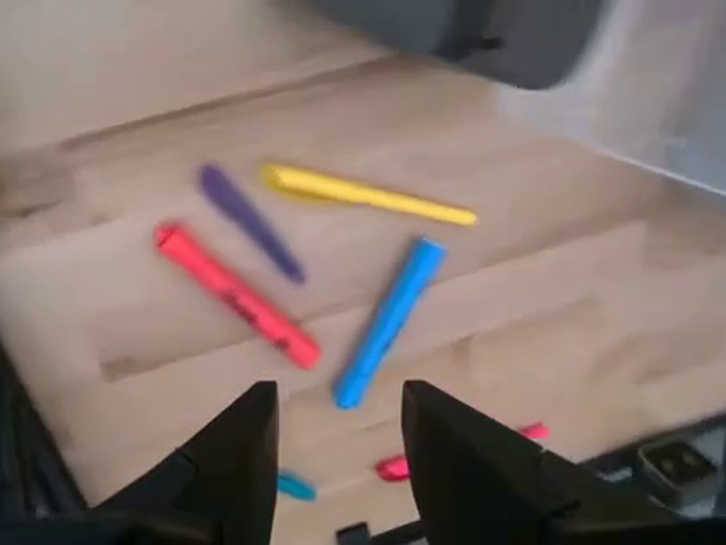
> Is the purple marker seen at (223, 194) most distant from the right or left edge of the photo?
right
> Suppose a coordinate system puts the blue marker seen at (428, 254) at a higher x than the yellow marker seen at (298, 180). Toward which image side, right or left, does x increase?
right
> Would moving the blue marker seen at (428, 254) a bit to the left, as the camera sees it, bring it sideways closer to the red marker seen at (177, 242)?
yes
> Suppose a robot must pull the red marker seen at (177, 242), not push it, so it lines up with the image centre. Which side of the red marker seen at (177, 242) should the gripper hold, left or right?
right
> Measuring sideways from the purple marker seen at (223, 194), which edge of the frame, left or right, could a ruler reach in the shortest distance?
left
